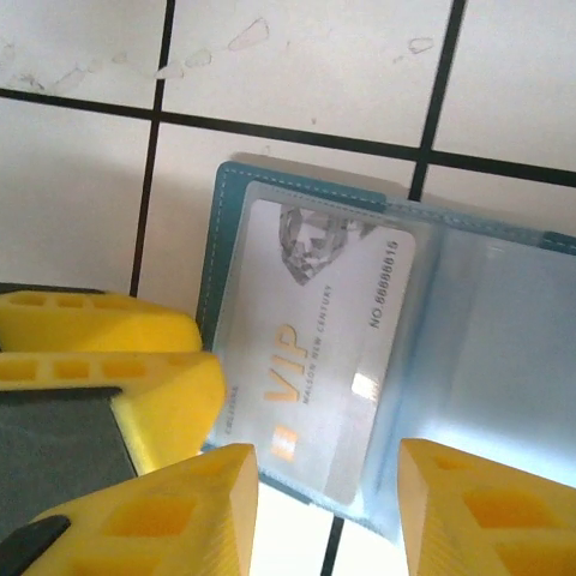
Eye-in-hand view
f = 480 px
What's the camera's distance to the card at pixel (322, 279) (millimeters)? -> The card at pixel (322, 279) sits about 142 mm away.
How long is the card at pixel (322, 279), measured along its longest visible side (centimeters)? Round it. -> It's 9 cm long.
